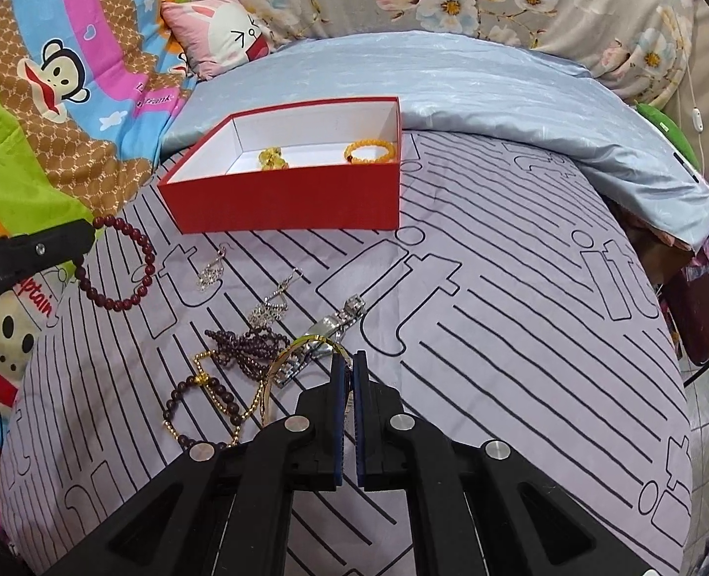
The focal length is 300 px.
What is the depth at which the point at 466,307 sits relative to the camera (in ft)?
0.680

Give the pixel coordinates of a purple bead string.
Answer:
(244,346)

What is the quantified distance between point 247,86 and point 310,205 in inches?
20.39

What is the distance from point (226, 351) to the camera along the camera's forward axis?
0.643 ft

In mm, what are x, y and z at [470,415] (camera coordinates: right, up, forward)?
(69, -76, 162)

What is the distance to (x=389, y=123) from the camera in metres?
0.348

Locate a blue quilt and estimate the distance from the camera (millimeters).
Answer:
[471, 85], 456 millimeters

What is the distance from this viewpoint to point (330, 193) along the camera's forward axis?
0.236 m

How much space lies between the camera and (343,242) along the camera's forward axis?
256mm

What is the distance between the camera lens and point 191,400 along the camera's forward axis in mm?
181

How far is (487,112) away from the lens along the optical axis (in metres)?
0.351

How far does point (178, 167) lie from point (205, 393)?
0.769ft

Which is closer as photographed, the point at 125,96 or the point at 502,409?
the point at 502,409

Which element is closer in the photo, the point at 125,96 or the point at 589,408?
the point at 589,408

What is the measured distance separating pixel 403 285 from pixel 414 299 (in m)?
0.015

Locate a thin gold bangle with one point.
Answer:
(293,351)

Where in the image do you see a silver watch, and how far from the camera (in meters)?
[335, 324], 0.202 meters

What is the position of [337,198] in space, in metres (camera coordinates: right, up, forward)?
(-0.013, 0.072, 0.238)

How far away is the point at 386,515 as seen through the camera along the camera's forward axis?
132 millimetres

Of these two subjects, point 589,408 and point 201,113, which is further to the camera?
point 201,113
